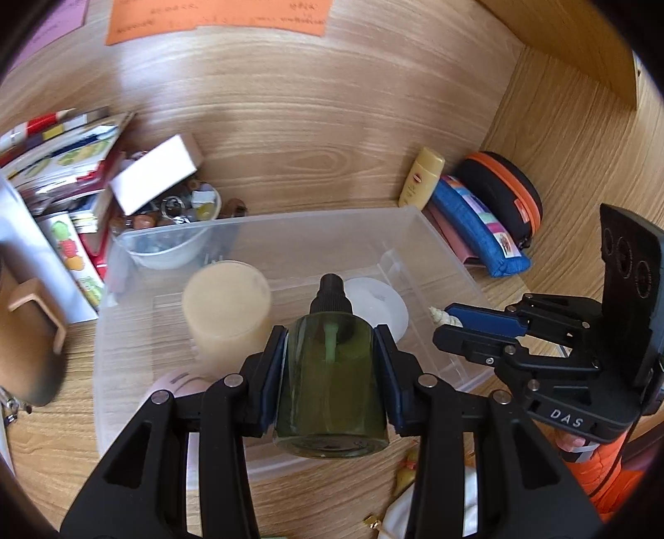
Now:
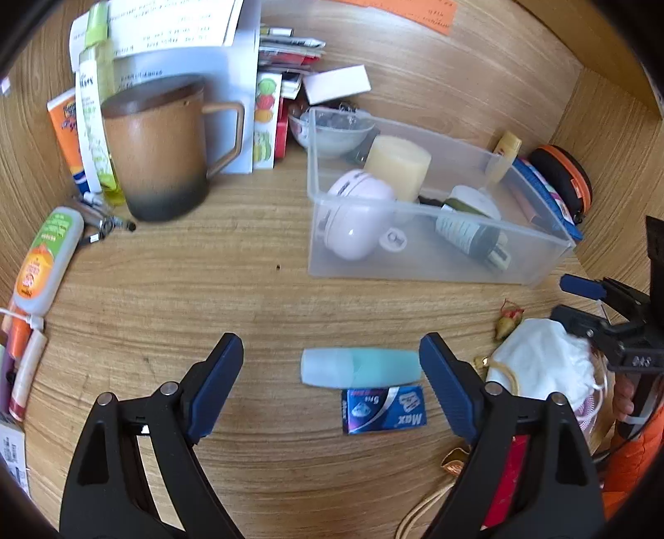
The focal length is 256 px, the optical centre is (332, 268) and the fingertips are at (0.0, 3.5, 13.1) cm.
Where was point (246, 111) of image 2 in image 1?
[54, 272]
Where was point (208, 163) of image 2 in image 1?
[50, 334]
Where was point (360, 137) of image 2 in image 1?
[198, 243]
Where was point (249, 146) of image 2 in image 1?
[80, 298]
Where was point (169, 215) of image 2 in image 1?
[46, 400]
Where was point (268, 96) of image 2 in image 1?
[68, 240]
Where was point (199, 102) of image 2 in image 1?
[6, 292]
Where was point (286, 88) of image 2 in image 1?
[82, 221]
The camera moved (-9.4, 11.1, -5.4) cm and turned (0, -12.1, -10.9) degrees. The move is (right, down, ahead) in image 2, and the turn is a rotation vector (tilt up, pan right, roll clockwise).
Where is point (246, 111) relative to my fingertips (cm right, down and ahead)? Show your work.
In image 1: (54, 272)
Lens distortion: too large to triangulate
Estimated depth ≈ 19.7 cm
Right of the camera ≈ -8.0 cm
Down from the camera ≈ -14.7 cm
Offset = (right, down, depth) − fingertips = (-8.0, -14.7, 19.7) − (0.0, 3.5, 13.1) = (-8.0, -18.2, 6.6) cm
Between the fingers? no
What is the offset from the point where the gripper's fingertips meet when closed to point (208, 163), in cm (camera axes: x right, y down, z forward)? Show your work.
In image 1: (50, 334)
Lens distortion: too large to triangulate
Estimated depth ≈ 21.5 cm
Right of the camera ≈ -12.2 cm
Down from the camera ≈ -10.3 cm
Offset = (right, down, depth) − fingertips = (-12.2, -10.3, 21.5) − (0.0, 3.5, 13.1) = (-12.2, -13.8, 8.4) cm
Between the fingers? no
